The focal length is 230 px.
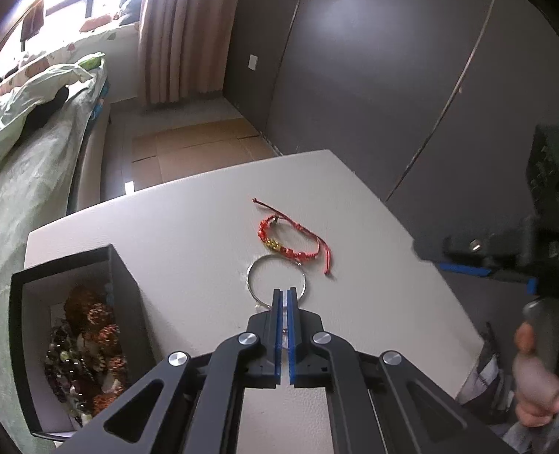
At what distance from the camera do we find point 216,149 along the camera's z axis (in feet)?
3.401

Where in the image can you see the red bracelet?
(292, 241)

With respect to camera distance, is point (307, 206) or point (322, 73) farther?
point (322, 73)

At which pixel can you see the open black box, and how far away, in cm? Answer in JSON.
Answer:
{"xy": [126, 274], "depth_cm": 13.0}

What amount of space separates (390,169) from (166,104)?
1.486 m

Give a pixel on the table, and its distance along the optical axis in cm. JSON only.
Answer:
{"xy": [174, 223], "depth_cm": 20.3}

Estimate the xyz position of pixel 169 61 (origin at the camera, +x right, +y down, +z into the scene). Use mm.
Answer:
(-670, -1015, 984)

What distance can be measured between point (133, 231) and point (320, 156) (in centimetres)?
26.6

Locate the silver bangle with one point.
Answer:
[248,278]

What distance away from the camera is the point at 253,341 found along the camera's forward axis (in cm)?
7.5

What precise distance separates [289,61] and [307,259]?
3.164 ft

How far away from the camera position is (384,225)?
260 millimetres

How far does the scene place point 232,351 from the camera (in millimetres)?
70

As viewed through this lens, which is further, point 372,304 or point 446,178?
point 446,178

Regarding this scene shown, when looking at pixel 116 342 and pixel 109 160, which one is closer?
pixel 116 342

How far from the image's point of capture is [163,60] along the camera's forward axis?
947 millimetres

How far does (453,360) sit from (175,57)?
5.387 feet

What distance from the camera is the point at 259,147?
111.3 centimetres

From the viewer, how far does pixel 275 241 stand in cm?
20.9

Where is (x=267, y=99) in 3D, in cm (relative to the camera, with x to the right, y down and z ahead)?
(-6.3, -65.5, 103.5)

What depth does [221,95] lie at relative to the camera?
4.811 feet
